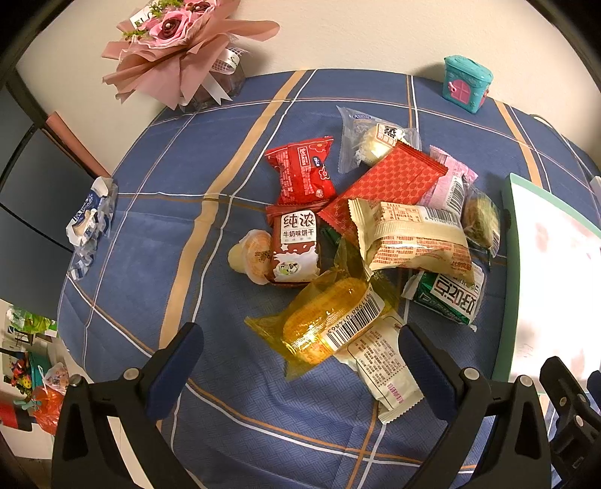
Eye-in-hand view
Q1. Depth estimate for pixel (x=338, y=277), please. Use centimeters. Use a full sentence.
A1. The camera is separated from pixel (x=338, y=277) by 23.1 centimetres.

Q2. whether pixel (x=229, y=305) is farther from the viewer than pixel (x=417, y=405)
Write 1 for yes and 0 for no.
A2. 1

Q3. Pick the farther one: pixel (x=367, y=219) or pixel (x=163, y=213). Use a full sentence.
A3. Between pixel (x=367, y=219) and pixel (x=163, y=213), the more distant from the lens is pixel (x=163, y=213).

Q4. depth from camera for pixel (x=293, y=278)
Use centimeters. Use a full sentence.
A4. The distance from the camera to pixel (x=293, y=278) is 26.4 centimetres.

Q5. Could you estimate how far pixel (x=136, y=260) is from the camera in centimeters? Use a full sentence.
A5. The estimated depth of pixel (x=136, y=260) from the camera is 36.7 centimetres.

